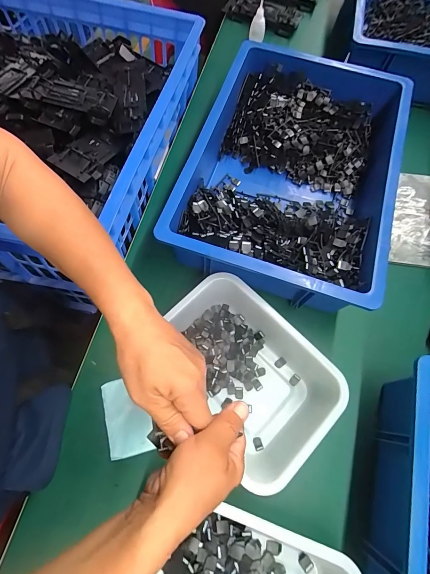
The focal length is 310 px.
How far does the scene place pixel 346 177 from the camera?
1.898ft

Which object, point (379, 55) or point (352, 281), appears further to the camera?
point (379, 55)

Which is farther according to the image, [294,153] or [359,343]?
[294,153]

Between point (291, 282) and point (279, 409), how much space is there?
0.190 meters

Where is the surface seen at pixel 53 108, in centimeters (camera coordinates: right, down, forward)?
(-30.8, -34.0, 56.8)

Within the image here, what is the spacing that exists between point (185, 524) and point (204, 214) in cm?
37.7

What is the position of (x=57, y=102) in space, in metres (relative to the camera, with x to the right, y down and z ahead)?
(-0.303, -0.354, 0.573)

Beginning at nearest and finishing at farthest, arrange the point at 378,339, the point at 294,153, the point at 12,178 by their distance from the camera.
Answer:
the point at 12,178
the point at 378,339
the point at 294,153

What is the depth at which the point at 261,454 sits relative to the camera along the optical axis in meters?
0.437

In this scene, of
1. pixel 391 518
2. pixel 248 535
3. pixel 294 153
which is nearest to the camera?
pixel 391 518

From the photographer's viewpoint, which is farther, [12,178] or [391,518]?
[391,518]

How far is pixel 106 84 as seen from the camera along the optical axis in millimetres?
633

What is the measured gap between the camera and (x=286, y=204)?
573 mm

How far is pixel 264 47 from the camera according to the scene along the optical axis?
56.7 centimetres

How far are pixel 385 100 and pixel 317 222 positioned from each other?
0.296 metres

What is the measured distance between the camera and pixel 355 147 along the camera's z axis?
563 mm

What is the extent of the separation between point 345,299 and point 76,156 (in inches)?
19.70

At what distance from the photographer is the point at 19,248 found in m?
0.445

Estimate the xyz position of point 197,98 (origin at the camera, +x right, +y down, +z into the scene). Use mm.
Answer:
(-40, -428, 688)

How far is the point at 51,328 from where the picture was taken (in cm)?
46.5

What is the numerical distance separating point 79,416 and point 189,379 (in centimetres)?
27.3

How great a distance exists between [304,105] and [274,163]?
12.5 cm

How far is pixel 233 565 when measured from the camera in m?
0.387
